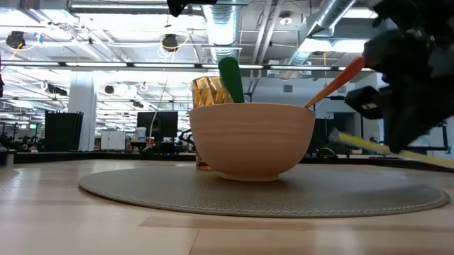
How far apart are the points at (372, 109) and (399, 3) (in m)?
0.158
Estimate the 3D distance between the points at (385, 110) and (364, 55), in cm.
7.5
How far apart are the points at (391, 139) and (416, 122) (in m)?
0.032
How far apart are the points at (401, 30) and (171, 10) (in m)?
0.388
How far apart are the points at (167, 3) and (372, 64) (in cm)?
37.0
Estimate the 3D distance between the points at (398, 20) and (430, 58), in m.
0.070
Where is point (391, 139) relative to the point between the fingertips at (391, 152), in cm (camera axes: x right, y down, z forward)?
0.2, -1.5, 0.3
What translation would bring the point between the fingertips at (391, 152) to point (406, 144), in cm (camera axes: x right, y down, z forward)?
1.3, -1.0, -0.6
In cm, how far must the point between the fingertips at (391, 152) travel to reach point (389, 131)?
2.6
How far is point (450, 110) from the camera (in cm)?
25.5
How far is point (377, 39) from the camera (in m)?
0.275
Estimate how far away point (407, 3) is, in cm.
27.2
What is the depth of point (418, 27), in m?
0.240
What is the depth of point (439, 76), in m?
0.263
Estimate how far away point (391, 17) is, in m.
0.297
